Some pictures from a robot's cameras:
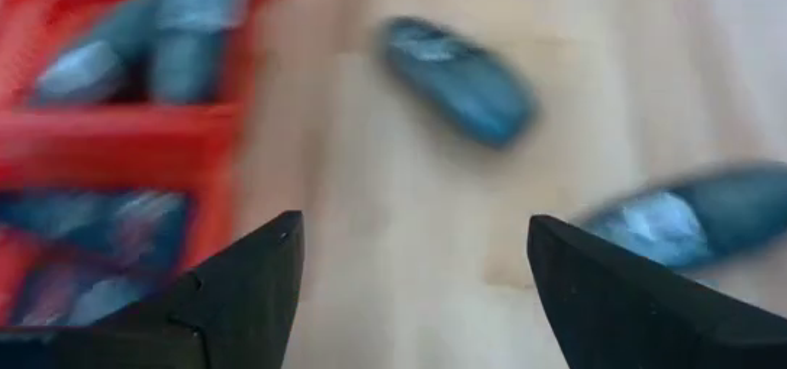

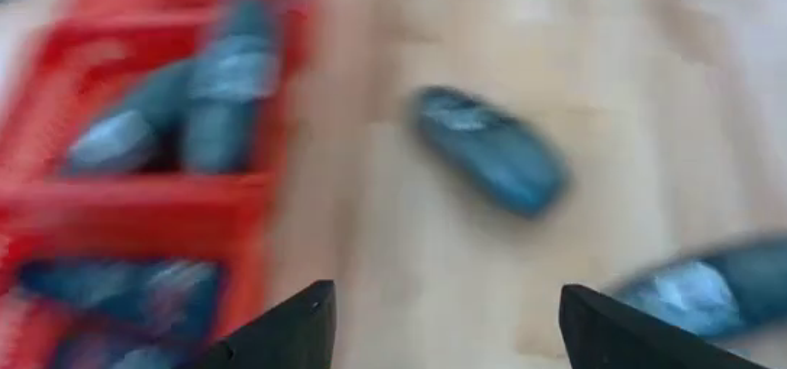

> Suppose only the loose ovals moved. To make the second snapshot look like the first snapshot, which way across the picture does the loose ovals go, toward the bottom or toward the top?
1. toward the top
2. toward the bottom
1
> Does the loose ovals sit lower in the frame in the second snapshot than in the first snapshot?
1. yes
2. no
1
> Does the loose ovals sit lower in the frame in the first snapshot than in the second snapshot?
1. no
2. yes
1
